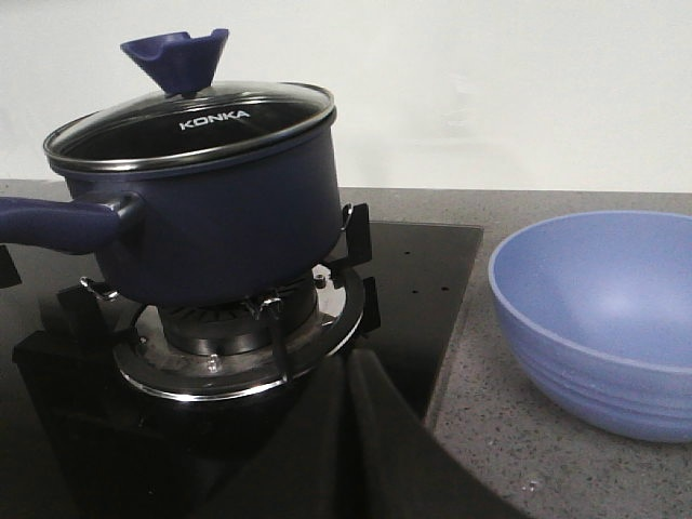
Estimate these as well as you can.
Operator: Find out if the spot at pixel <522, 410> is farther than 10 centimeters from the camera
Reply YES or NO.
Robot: YES
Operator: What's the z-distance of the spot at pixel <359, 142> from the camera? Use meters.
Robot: I'd estimate 0.604 meters.
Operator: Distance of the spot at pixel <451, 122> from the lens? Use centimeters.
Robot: Somewhere near 56.0 centimeters.
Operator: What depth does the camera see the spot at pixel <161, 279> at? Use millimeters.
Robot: 283 millimeters.
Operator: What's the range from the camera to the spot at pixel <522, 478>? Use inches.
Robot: 9.9 inches.
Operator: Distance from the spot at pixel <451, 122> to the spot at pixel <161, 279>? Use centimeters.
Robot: That's roughly 37.6 centimeters.
